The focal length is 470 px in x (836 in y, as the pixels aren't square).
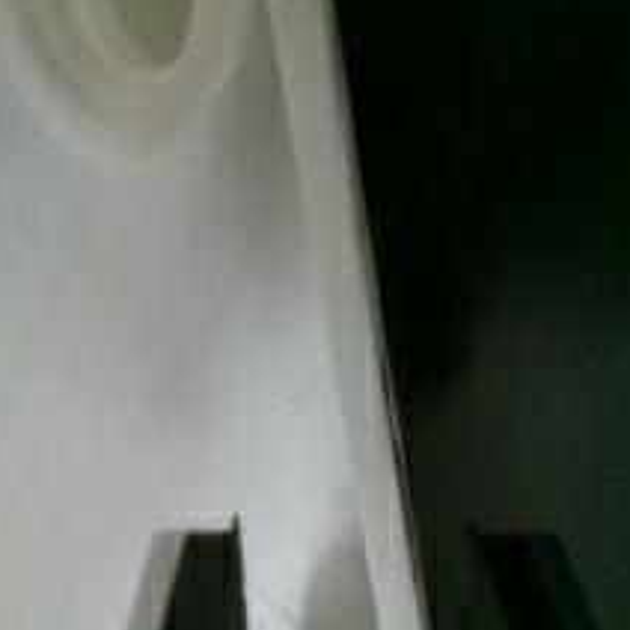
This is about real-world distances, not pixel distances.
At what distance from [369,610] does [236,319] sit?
1.94 inches

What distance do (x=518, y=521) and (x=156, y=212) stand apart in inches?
3.41

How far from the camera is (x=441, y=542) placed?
0.358ft

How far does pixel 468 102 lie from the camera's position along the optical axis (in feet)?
0.282

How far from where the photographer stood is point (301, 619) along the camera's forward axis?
4.34 inches

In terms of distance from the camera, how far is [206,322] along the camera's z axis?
0.313 feet

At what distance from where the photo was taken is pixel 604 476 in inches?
4.00

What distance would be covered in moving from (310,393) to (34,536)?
6.9cm

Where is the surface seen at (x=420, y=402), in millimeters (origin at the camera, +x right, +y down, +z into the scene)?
(23, 11, 101)

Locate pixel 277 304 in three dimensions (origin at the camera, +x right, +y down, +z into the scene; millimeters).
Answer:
(-7, -1, 93)

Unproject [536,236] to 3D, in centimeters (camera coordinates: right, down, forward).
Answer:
(4.3, -0.9, 9.0)

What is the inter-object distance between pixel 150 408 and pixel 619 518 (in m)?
0.104

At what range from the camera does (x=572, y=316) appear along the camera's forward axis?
0.094 m

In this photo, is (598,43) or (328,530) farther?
(328,530)

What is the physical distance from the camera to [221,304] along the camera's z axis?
9.4cm

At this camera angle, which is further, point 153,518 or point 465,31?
point 153,518

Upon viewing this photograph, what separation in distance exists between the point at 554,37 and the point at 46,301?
10.2 centimetres

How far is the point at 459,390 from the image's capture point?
9.9cm

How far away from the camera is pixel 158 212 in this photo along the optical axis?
9.1 cm
